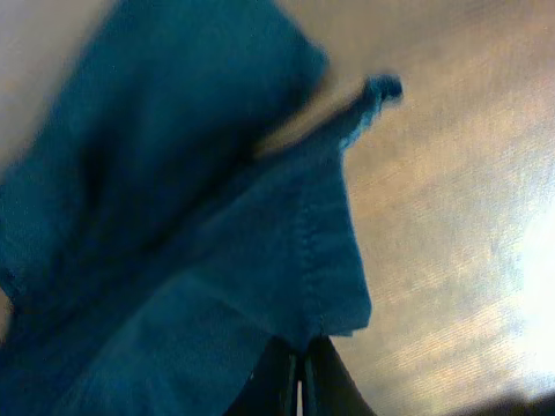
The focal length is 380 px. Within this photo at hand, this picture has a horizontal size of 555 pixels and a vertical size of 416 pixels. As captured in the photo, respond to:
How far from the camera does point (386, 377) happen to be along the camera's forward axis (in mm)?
360

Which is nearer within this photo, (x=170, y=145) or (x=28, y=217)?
(x=170, y=145)

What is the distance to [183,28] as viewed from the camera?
41.7 centimetres

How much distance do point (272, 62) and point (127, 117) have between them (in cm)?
18.6

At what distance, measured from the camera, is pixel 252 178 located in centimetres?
39.7

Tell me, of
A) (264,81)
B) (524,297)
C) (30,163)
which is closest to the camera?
(524,297)

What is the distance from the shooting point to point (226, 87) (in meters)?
0.405

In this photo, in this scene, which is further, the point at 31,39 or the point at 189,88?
the point at 31,39

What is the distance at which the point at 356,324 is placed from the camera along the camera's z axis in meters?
0.366

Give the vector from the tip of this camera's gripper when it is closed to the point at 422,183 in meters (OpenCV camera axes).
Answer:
(0.130, -0.058, 0.246)

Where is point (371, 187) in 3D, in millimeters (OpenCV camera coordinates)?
(91, -20, 357)

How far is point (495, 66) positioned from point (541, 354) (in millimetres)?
255

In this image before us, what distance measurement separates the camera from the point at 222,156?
0.416m

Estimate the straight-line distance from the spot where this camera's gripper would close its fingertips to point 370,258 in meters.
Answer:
0.279

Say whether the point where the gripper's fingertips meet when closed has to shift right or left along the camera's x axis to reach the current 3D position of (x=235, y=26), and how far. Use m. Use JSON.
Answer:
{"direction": "left", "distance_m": 0.049}

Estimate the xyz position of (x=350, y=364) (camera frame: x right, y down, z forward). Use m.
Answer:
(0.074, 0.157, 0.371)

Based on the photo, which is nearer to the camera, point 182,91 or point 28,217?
point 182,91

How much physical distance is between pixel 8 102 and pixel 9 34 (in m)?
0.089

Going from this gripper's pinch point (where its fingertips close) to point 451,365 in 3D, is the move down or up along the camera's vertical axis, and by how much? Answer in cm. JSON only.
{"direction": "down", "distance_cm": 11.2}

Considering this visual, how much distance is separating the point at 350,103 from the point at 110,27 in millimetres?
306

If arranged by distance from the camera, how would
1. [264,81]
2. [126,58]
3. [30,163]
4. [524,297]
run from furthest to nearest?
[30,163], [126,58], [264,81], [524,297]

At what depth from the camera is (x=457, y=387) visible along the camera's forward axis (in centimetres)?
33.8

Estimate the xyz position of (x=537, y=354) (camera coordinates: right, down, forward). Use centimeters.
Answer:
(22.8, 12.8, 31.4)

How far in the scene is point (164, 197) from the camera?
0.440 metres

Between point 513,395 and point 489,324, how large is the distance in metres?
0.067

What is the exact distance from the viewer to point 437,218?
33.8 centimetres

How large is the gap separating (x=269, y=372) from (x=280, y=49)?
0.368m
